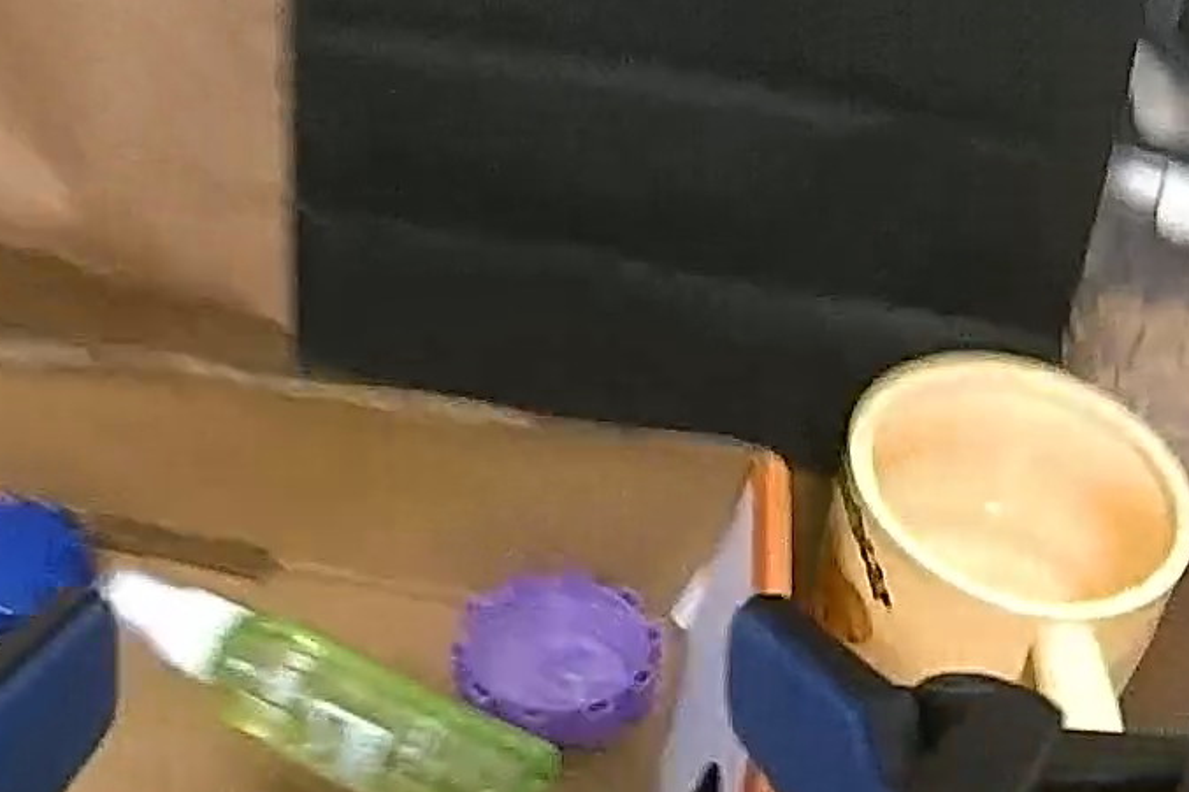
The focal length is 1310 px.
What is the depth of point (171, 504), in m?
0.378
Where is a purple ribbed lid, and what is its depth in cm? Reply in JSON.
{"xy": [555, 654], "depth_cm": 33.0}
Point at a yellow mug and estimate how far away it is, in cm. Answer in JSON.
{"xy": [1014, 527], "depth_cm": 34.3}
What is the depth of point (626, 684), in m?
0.323
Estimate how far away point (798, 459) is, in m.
0.421
